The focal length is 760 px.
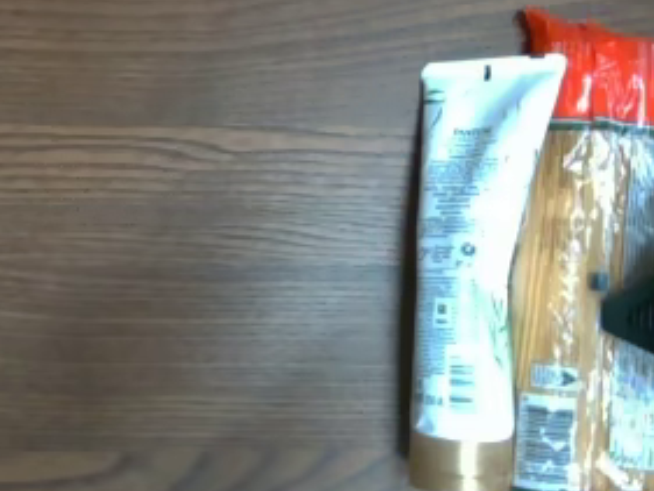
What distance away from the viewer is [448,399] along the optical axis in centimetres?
34.3

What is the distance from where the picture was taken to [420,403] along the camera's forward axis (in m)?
0.351

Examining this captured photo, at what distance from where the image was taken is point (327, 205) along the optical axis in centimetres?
39.2

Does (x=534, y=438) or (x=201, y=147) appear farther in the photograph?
(x=201, y=147)

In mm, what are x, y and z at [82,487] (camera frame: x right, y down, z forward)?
(-119, 117, 374)

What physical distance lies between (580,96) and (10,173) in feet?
0.940

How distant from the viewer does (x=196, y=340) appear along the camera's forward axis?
0.383m

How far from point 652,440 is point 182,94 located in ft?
0.943

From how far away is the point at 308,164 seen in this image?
392mm

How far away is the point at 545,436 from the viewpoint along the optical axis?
36.2 centimetres

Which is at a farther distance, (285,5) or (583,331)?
(285,5)

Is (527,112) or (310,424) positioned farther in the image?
(310,424)

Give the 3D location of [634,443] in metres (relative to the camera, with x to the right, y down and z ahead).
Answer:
(0.145, 0.093, 0.360)

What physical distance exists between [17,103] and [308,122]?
0.149 m

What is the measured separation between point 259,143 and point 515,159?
0.130 metres

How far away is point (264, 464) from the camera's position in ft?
1.253

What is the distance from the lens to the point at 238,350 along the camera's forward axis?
1.260ft

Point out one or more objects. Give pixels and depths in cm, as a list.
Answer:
- packet (559, 259): 36.5 cm
- tube (471, 294): 34.5 cm
